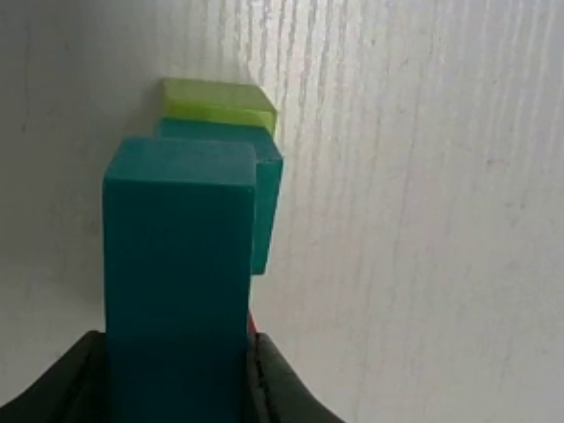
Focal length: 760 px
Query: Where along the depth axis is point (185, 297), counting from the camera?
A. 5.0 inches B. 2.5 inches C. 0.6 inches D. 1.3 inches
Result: A. 5.0 inches
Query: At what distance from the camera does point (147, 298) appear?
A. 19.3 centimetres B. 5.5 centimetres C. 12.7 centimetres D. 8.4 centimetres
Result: C. 12.7 centimetres
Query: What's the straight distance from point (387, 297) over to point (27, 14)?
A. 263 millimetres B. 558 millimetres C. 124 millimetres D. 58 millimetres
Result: C. 124 millimetres
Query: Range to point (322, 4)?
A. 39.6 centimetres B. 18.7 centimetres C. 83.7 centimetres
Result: B. 18.7 centimetres
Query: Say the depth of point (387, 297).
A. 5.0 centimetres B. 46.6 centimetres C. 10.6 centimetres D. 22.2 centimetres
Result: D. 22.2 centimetres
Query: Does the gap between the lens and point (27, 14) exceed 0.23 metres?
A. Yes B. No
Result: B. No
